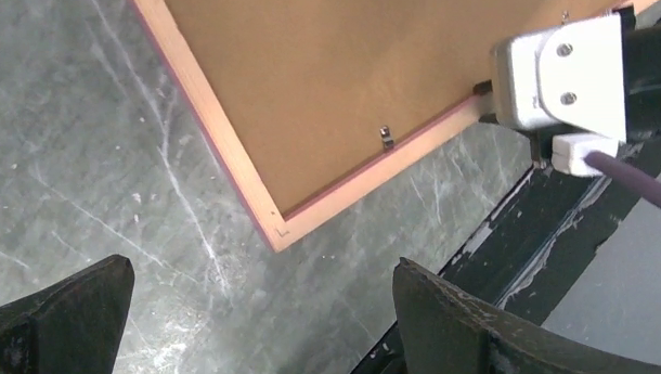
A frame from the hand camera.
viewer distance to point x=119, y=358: 11 in
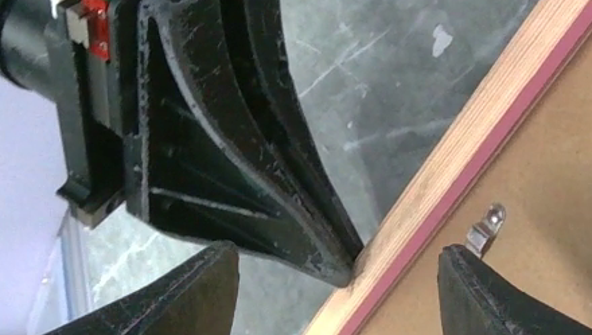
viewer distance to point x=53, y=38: 7 in
